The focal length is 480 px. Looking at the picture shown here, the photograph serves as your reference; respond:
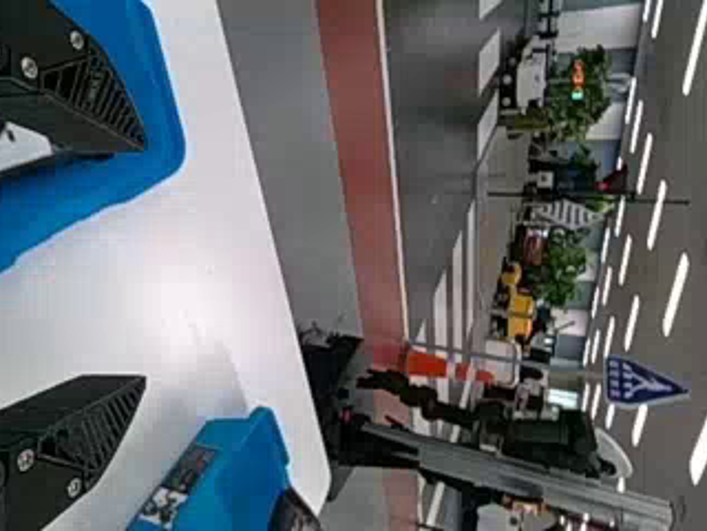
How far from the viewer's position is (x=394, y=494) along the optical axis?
4.656 metres

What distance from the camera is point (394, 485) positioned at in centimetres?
463.4

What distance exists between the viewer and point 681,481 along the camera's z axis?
5.607 meters

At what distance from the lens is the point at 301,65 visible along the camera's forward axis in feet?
7.066

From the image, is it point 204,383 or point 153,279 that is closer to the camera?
point 153,279

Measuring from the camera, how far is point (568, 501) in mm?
1818

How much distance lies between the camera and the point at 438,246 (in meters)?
5.148

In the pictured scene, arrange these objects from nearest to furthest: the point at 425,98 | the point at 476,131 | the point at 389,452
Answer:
the point at 389,452 < the point at 425,98 < the point at 476,131

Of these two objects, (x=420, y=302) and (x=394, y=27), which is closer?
(x=394, y=27)

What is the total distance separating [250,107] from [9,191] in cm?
165.0

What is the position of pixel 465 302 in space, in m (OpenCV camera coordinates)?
(1.569, 0.521, 6.974)

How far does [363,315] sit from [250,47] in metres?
1.916

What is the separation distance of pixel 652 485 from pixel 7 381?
797.5 centimetres

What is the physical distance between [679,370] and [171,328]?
714.7cm

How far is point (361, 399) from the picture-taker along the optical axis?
225.1cm

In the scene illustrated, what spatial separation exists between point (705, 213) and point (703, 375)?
1904mm

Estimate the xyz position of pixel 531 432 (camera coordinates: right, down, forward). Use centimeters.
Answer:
(65.8, 62.4, 184.2)

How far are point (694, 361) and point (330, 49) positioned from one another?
18.316 ft

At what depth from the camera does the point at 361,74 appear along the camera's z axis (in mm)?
2836

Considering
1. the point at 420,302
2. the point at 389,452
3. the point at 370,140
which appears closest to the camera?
the point at 389,452

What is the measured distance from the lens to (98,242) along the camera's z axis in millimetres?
393

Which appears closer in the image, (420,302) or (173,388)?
(173,388)

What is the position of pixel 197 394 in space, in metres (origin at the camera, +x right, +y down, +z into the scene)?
(-0.180, 0.149, 0.538)
